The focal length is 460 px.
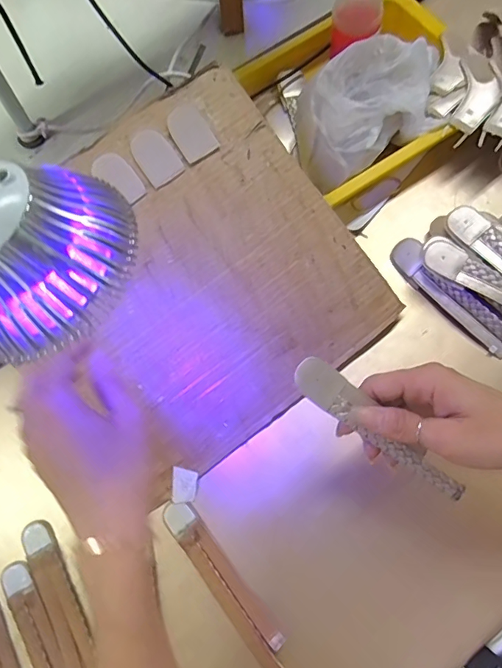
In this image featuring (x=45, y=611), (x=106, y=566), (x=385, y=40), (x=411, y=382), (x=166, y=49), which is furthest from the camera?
(x=166, y=49)

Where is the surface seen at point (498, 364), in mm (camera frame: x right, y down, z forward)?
(223, 28, 413)

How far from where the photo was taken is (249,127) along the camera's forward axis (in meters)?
0.418

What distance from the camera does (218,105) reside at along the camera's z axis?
16.39 inches

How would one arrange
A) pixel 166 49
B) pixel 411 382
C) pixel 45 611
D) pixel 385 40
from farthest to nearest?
pixel 166 49, pixel 385 40, pixel 45 611, pixel 411 382

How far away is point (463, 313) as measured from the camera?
16.46 inches

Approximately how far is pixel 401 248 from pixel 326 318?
0.354 feet

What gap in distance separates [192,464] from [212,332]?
0.117m

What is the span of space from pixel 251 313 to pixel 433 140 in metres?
0.247

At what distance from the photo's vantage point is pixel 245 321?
41.0 cm

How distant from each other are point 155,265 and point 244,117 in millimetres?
155

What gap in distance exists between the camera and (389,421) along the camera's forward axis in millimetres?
297

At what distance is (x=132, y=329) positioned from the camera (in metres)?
0.405

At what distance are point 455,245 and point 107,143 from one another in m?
0.320

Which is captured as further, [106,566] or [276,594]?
[276,594]

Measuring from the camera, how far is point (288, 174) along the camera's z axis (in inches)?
16.54

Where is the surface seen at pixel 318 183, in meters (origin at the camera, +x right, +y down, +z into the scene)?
(0.067, -0.150, 0.463)

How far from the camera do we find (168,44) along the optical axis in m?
0.543

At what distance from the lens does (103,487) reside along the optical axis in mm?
259

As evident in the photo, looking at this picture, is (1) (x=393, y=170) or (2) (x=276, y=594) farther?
(1) (x=393, y=170)

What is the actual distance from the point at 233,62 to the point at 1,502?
1.713 feet

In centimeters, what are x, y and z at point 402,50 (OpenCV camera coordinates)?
(13.9, -26.0, 42.9)

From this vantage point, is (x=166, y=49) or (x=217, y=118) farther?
(x=166, y=49)
